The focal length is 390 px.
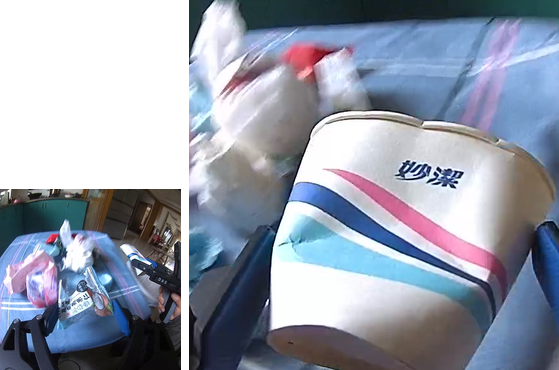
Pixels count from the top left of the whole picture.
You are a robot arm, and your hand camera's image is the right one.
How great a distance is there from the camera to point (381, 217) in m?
0.104

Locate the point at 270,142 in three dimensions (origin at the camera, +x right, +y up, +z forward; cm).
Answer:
(-5.9, 2.3, 21.6)

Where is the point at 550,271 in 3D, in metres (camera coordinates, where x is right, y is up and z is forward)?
(0.048, -0.026, 0.100)

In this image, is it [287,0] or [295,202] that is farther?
[287,0]

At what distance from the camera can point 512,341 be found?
6.08 inches

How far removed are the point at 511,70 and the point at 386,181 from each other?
0.824 feet

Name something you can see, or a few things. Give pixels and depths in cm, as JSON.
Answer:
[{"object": "white paper cup", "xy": [408, 247], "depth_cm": 9.8}]

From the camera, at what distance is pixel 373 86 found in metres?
0.357

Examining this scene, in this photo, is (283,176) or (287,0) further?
(287,0)

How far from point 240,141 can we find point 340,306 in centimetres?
15.3

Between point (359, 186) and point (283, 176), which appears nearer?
point (359, 186)

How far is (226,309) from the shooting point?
81 mm

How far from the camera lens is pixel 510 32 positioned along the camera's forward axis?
36.2cm

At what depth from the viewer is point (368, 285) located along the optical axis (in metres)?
0.090

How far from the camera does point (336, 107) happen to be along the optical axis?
0.257m

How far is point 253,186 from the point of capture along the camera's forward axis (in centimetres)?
21.3

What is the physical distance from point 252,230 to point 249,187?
3.4 cm
